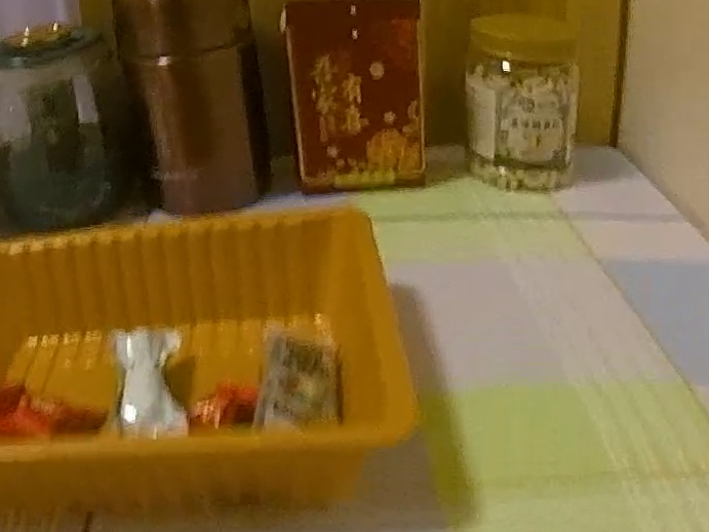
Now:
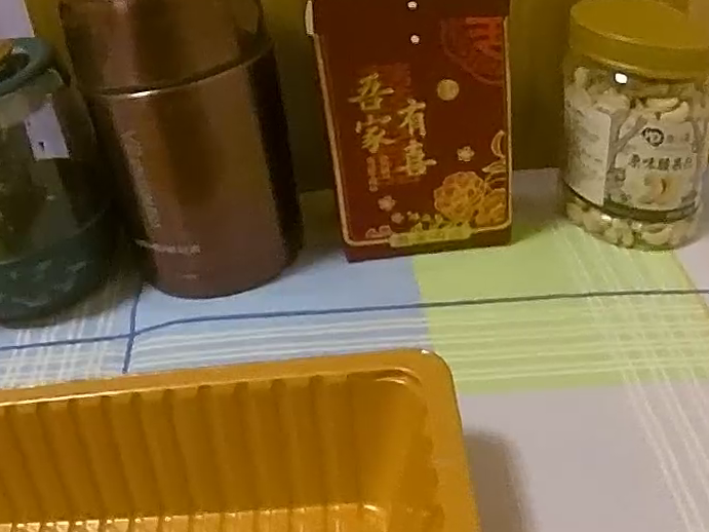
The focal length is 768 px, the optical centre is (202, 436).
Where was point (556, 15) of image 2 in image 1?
[461, 23]
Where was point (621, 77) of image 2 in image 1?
[506, 65]
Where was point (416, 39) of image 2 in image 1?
[355, 33]
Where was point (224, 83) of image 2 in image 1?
[221, 58]
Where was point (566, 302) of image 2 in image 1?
[464, 219]
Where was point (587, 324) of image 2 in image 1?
[478, 230]
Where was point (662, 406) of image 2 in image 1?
[530, 273]
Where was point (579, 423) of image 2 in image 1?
[467, 281]
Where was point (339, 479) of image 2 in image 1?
[297, 296]
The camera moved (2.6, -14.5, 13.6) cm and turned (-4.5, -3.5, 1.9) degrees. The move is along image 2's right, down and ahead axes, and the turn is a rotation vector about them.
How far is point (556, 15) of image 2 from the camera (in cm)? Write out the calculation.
Same point in image 1: (461, 23)
Lens distortion: too large to triangulate
Depth: about 40.7 cm
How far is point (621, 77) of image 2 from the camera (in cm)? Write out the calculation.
Same point in image 1: (506, 65)
Lens distortion: too large to triangulate
Depth: about 35.1 cm
